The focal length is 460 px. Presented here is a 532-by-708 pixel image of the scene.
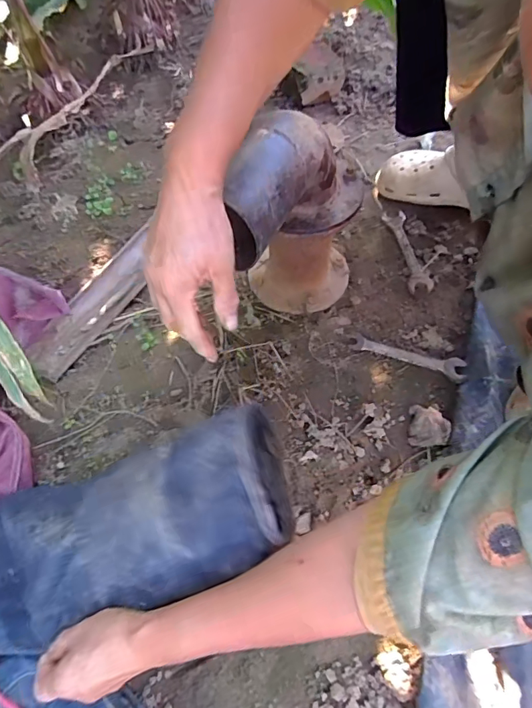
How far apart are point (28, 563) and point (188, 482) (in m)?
0.208

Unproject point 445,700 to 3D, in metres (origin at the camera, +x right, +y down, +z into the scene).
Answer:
(0.164, 0.318, 0.422)

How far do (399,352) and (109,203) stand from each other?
55.2 centimetres

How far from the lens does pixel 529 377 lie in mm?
255

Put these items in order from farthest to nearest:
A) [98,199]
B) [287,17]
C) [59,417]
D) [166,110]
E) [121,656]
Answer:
[166,110] → [98,199] → [59,417] → [121,656] → [287,17]

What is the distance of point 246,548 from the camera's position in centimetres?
37.5

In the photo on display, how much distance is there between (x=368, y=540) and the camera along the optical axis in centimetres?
30.1

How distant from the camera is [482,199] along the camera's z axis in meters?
0.348

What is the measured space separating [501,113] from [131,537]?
1.314 feet

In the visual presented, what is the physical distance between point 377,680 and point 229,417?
30.4cm

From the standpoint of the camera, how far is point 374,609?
11.21 inches

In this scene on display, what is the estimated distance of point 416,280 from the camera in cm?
68.6

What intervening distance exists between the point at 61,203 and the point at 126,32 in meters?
0.514

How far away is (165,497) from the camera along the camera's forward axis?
1.223 feet

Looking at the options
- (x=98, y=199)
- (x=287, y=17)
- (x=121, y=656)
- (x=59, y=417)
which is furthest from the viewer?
(x=98, y=199)

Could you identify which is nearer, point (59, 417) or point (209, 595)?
point (209, 595)

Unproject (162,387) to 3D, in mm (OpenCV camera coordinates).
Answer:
(-139, 45, 617)

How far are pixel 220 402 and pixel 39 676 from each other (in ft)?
1.061

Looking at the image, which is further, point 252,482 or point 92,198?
point 92,198

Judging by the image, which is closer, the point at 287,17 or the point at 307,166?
the point at 287,17

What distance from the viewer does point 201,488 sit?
14.20 inches

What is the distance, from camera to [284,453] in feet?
1.834

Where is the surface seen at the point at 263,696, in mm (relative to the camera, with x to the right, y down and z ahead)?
(-2, 329, 442)
